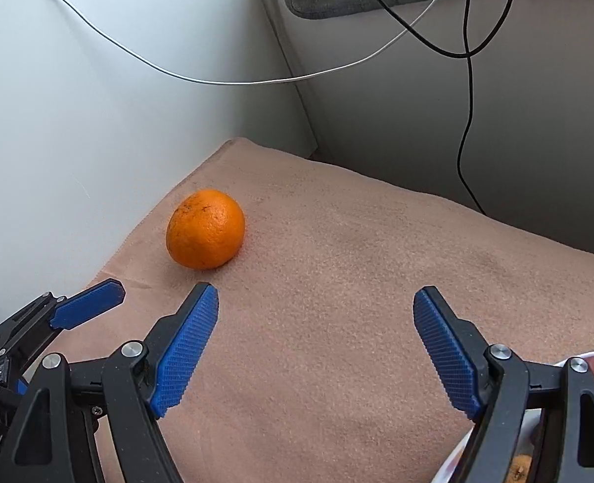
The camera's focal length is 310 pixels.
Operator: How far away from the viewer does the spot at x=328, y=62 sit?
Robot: 0.349 m or so.
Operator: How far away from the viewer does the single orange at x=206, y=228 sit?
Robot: 0.235 m or so.
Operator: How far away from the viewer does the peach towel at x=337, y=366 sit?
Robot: 0.184 m or so.
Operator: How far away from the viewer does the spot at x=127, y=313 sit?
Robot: 0.270 m or so.
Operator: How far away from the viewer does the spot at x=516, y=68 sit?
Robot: 0.191 m or so.
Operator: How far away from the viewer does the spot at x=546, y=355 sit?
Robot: 0.131 m or so.
